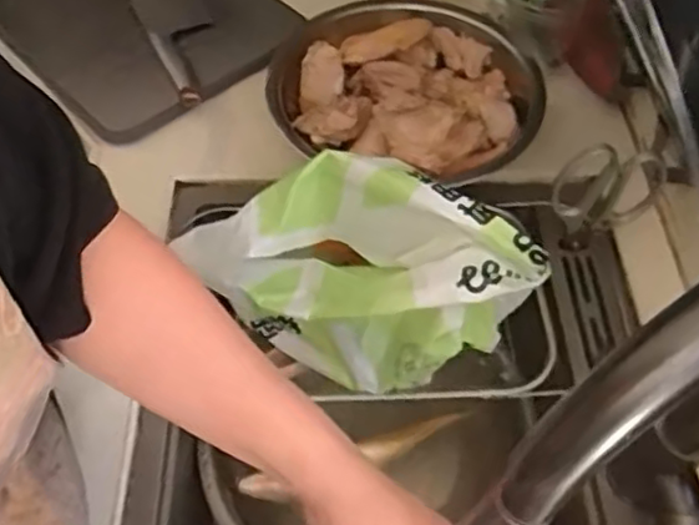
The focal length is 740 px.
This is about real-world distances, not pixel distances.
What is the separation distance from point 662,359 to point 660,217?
49.4cm

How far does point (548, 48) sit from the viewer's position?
0.841m

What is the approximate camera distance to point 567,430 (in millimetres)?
295

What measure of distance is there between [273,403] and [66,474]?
0.446ft

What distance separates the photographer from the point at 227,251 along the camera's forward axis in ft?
2.091

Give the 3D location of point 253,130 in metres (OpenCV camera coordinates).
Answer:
(-0.104, -0.145, 0.797)

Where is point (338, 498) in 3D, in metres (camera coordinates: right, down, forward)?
(-0.006, 0.127, 0.420)

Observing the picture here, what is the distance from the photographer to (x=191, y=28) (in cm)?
86.3

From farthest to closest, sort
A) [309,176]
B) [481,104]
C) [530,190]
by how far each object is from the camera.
[530,190], [481,104], [309,176]

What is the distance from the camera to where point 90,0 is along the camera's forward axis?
93.1 cm

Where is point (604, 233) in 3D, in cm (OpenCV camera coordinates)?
(24.9, -3.0, 72.7)

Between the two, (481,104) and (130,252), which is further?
(481,104)

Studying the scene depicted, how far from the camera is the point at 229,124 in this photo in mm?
803

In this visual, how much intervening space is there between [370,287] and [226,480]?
11.25 inches

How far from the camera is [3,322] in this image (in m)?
0.327

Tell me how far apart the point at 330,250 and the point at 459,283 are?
16.7 cm

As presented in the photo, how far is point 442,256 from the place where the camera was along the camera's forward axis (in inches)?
23.59

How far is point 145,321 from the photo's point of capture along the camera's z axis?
0.421 metres

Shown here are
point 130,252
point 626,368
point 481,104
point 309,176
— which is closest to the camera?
point 626,368

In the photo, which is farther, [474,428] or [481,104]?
[474,428]

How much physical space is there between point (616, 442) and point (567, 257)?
0.491 meters

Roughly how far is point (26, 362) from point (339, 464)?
175 millimetres

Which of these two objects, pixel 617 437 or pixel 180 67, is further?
pixel 180 67
